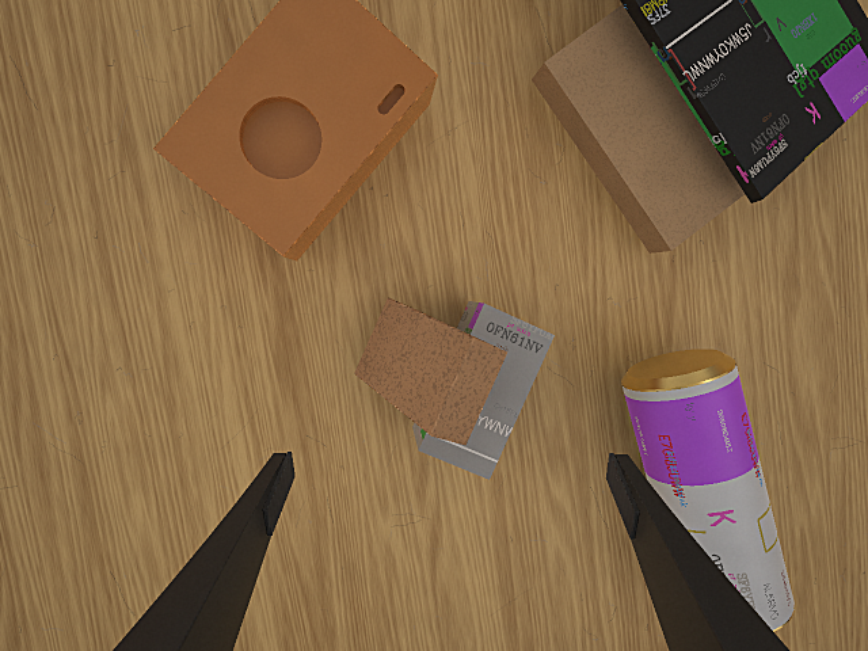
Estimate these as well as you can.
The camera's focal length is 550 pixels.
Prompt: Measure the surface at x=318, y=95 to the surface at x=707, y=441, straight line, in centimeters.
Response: approx. 22.9 cm

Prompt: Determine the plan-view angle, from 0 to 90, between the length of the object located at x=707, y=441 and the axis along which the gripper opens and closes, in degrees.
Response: approx. 74 degrees

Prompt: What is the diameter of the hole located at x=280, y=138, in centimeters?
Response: approx. 3.4 cm

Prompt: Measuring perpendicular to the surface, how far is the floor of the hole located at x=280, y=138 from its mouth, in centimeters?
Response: approx. 0.6 cm

